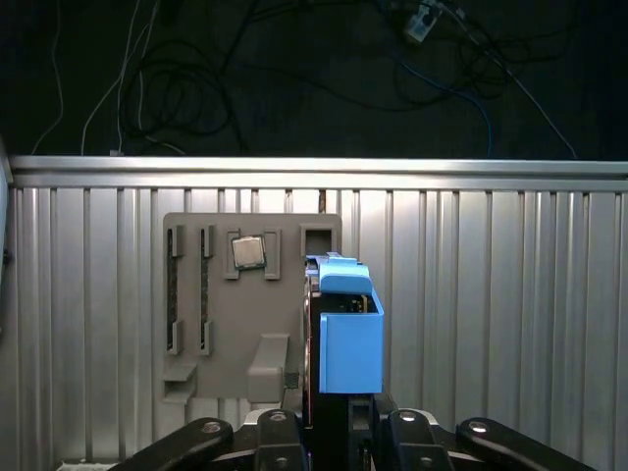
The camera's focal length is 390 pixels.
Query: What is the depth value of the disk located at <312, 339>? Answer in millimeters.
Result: ~119 mm.
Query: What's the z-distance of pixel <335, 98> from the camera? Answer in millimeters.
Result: ~1287 mm.
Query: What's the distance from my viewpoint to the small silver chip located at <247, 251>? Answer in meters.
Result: ~0.441 m.
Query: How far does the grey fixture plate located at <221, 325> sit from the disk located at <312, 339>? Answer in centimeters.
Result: ~35.9 cm.
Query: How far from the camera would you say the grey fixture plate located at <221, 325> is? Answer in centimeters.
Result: ~45.4 cm.
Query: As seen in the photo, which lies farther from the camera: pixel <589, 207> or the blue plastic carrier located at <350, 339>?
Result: Pixel <589, 207>.
